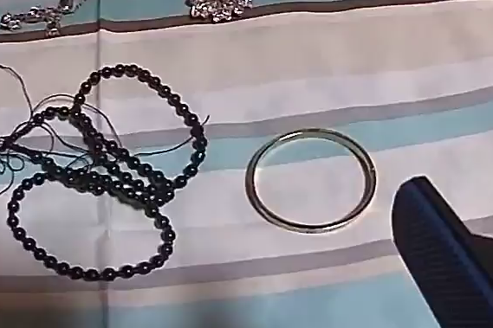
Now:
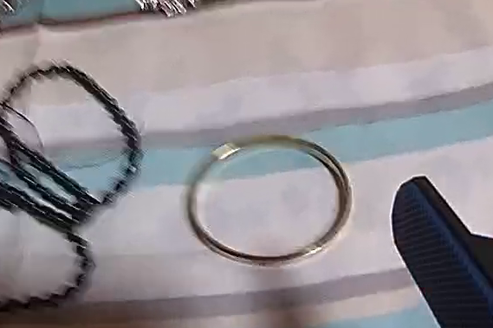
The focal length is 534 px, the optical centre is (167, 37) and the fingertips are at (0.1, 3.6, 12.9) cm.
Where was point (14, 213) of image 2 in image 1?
[97, 195]
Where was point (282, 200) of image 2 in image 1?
[322, 182]
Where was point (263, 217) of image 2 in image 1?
[308, 195]
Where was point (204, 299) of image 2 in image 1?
[267, 260]
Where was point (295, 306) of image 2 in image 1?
[338, 265]
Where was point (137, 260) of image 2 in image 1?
[210, 231]
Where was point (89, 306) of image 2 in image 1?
[175, 271]
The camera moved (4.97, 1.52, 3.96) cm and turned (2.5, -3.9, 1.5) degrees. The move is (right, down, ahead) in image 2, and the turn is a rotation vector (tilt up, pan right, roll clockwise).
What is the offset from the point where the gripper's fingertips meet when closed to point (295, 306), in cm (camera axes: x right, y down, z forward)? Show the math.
Same point in image 1: (338, 265)
Lens distortion: too large to triangulate
Depth by eye ≈ 16.8 cm
Right of the camera ≈ 4.5 cm
Down from the camera ≈ 9.5 cm
From the fingertips = (right, down, depth) - fingertips = (4.5, 9.5, 16.8) - (0.1, 3.6, 12.9) = (4.4, 5.9, 3.9) cm
Would the fingertips close on that exact spot? no
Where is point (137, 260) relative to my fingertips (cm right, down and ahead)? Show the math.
Same point in image 1: (210, 231)
Lens distortion: noticeable, but triangulation still works here
Without the rotation = (210, 231) rotated by (-2.5, 3.9, -1.5) degrees = (253, 258)
Shift in x = 253 - 137 = 116 px
Pixels from centre = 253 - 167 = 86 px
Depth = (focal length × move right - pixels from centre × move ahead) / shift = (534 × 4.97 - 86 × 3.96) / 116 = (2653.98 - 340.56) / 116 = 2313.42 / 116 = 19.9 cm
Right of the camera ≈ -1.2 cm
Down from the camera ≈ 8.9 cm
From the fingertips = (right, down, depth) - fingertips = (-1.2, 8.9, 19.9) - (0.1, 3.6, 12.9) = (-1.3, 5.3, 7.0) cm
Would the fingertips close on that exact spot? no
